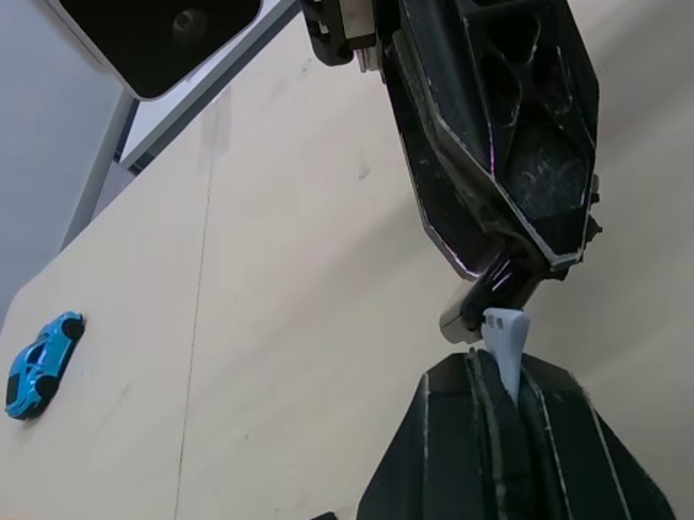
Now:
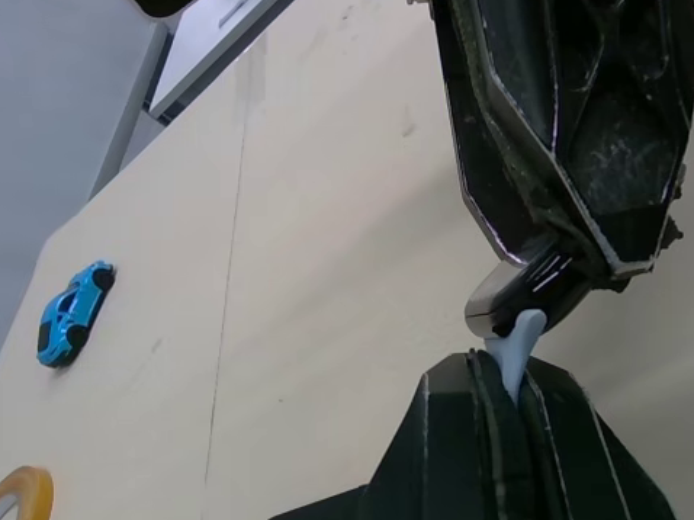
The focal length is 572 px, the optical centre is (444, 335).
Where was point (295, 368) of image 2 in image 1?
[260, 404]
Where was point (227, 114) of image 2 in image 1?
[194, 163]
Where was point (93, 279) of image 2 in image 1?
[63, 330]
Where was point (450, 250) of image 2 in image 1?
[403, 284]
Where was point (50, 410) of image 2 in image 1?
[19, 462]
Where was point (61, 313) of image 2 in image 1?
[30, 364]
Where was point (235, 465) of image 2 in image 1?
[204, 503]
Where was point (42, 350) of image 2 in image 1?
[11, 403]
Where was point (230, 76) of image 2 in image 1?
[196, 127]
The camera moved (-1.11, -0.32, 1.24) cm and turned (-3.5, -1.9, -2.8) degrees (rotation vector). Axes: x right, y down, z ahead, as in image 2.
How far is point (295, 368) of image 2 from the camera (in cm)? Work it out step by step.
Same point in image 1: (260, 404)
Lens distortion: small
Corrected for the turn = (260, 404) rotated by (3.5, 1.9, 2.8) degrees = (279, 360)
Shift in x = 279 - 295 = -16 px
Pixels from centre = 279 - 444 = -165 px
Depth = (focal length · move right - pixels from centre · move ahead) / shift = (572 · (-1.11) - (-165) · 1.24) / (-16) = (-634.92 - (-204.6)) / (-16) = -430.32 / (-16) = 26.9 cm
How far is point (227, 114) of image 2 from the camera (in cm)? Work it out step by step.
Same point in image 1: (194, 163)
Lens distortion: small
Corrected for the turn = (194, 163) rotated by (3.5, 1.9, 2.8) degrees = (221, 115)
Shift in x = 221 - 227 = -6 px, too small to triangulate
Estimated depth ≈ 53.2 cm
